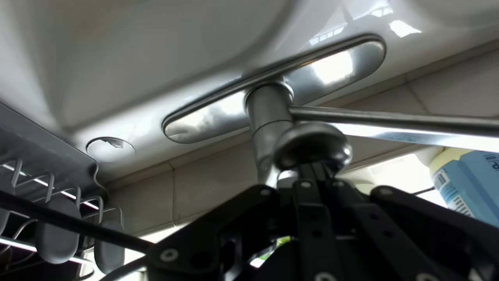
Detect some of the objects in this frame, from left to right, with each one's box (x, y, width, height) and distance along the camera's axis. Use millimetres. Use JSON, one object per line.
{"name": "gray dish rack", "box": [0, 103, 108, 173], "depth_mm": 283}
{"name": "white sink", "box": [0, 0, 499, 181], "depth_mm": 258}
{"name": "blue plastic bottle", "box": [430, 148, 69, 79], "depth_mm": 264}

